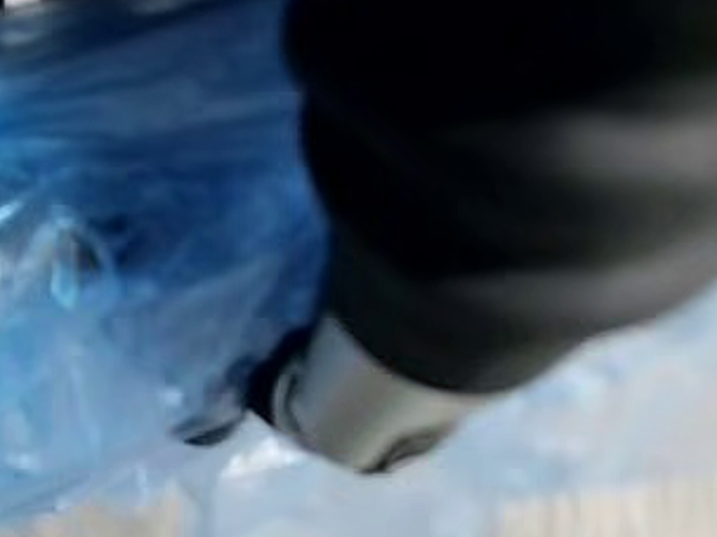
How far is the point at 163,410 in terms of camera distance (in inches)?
5.13

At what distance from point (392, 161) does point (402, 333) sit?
23 mm

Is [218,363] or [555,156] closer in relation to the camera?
[555,156]

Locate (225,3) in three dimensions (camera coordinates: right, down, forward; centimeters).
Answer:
(-1.7, -3.3, 9.2)

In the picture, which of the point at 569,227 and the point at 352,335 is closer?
the point at 569,227

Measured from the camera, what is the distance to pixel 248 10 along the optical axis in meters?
0.094

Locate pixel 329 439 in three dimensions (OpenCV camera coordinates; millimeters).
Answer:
(-4, 24, 105)

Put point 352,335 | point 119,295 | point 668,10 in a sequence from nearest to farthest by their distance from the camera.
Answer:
point 668,10
point 352,335
point 119,295

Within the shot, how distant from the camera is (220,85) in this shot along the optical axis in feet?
0.336

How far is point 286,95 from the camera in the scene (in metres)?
0.103

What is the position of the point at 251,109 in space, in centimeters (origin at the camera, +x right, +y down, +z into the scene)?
(-1.6, -2.3, 10.6)

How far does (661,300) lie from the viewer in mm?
73

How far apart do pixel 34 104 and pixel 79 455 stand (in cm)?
6.8

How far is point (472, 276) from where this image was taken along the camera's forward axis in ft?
0.226

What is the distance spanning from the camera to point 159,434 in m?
0.131

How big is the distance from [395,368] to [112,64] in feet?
0.178

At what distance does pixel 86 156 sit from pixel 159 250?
0.070ft

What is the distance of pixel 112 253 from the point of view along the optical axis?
0.120 m

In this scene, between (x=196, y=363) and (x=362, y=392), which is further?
(x=196, y=363)

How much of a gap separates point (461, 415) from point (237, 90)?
0.053 meters

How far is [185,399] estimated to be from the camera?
130 mm

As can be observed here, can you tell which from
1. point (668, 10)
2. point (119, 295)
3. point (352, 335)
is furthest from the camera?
point (119, 295)
